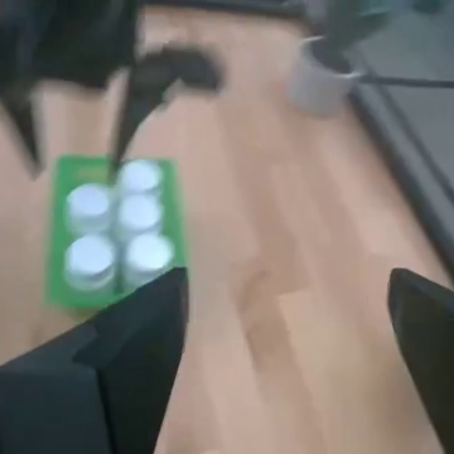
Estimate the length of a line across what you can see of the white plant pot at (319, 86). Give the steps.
Physical size: about 8.8 cm
Opposite edges: (295, 64), (346, 94)
Size in pixels = sqrt((346 - 295)^2 + (94 - 64)^2) = 59 px
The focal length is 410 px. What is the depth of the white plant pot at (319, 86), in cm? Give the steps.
Distance from the camera = focal length * physical size / size in pixels = 410 * 8.8 / 59 = 61.2 cm
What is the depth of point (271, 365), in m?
0.398
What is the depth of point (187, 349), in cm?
38.2
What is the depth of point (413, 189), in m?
0.577
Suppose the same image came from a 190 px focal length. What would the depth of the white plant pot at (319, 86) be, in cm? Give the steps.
Distance from the camera = focal length * physical size / size in pixels = 190 * 8.8 / 59 = 28.3 cm
